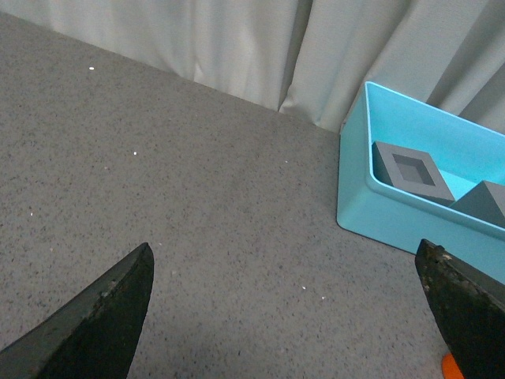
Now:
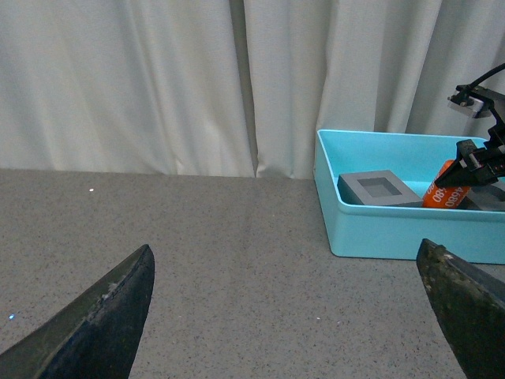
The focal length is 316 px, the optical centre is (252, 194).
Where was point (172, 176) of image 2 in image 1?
[187, 81]
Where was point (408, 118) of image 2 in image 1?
[469, 100]
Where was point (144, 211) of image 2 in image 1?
[147, 112]
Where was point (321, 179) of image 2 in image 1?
[350, 138]
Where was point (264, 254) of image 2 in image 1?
[266, 202]
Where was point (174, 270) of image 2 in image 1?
[165, 191]
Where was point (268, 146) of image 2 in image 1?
[305, 81]
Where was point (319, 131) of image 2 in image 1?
[367, 83]
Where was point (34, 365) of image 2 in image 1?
on the gripper
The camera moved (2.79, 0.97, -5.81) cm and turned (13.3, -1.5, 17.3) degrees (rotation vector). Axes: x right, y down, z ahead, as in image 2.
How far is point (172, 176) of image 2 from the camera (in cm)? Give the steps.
In image 1: (187, 81)
Lens distortion: small
Corrected for the turn = (187, 81) rotated by (-13.3, 1.5, -17.3) degrees = (180, 180)
Parallax in x = 180 - 172 = 8 px, too small to triangulate
Estimated depth ≈ 64.8 cm
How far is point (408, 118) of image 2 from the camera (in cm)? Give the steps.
In image 1: (469, 100)
Lens distortion: small
Corrected for the turn = (469, 100) rotated by (-13.3, 1.5, -17.3) degrees = (442, 116)
Parallax in x = 442 - 408 = 34 px
Pixels from centre = 442 - 252 = 190 px
Depth = (focal length · move right - pixels from centre · move ahead) / parallax = (316 · 2.79 - 190 · (-5.81)) / 34 = (881.64 - (-1103.9)) / 34 = 1985.54 / 34 = 58.4 cm
